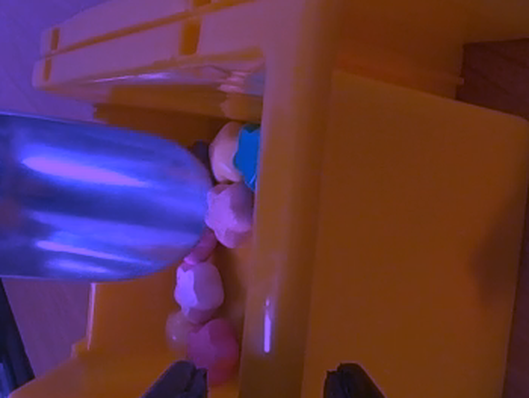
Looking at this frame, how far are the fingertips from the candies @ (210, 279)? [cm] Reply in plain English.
The distance from the fingertips to the candies @ (210, 279) is 13.0 centimeters.
